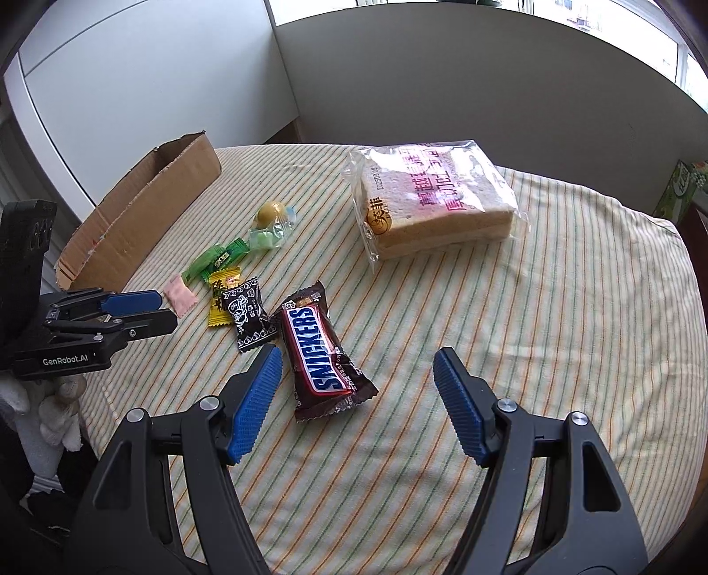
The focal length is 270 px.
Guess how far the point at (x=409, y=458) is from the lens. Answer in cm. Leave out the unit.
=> 11.1
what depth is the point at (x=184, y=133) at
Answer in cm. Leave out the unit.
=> 43.7
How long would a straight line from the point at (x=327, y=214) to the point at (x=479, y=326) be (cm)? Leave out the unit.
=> 14.7
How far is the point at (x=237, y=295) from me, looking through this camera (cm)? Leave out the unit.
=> 18.0
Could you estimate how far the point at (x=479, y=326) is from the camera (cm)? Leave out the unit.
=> 14.8
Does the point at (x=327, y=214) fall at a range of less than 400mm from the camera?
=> yep
